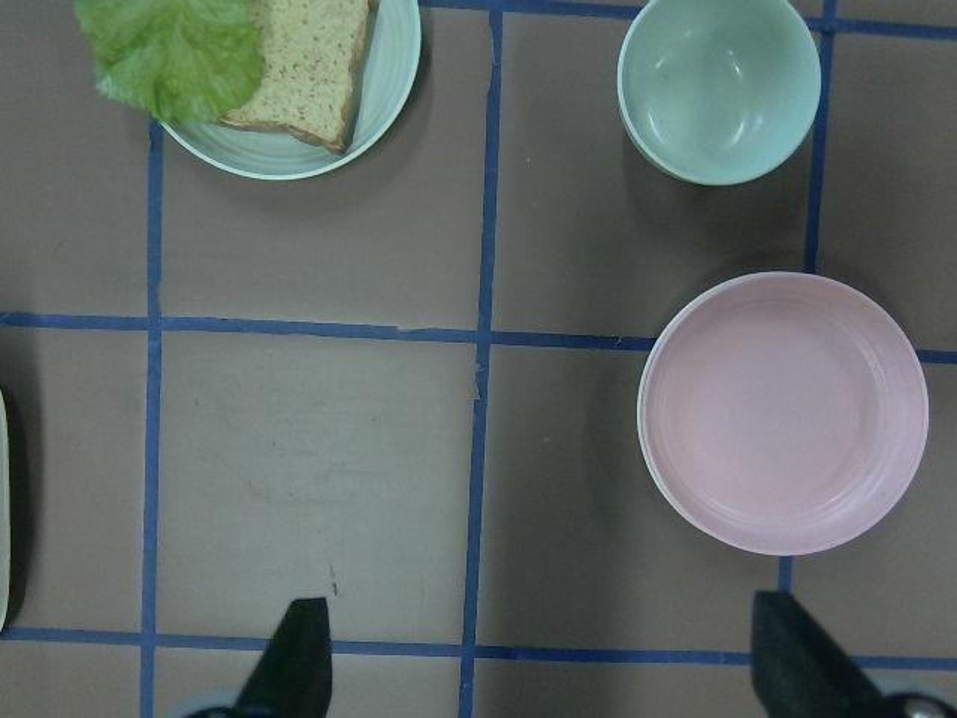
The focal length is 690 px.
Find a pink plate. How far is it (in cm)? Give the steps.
Location: (782, 395)
Edges: (639, 413), (927, 413)
Size in the image = 927 - 639 = 288 px
Actual size: about 20.5 cm
Distance from the camera = focal length * actual size / size in the image = 690 * 20.5 / 288 = 49.1 cm
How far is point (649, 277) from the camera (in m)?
0.514
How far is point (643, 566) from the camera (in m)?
0.526
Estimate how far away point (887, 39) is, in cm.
50.8
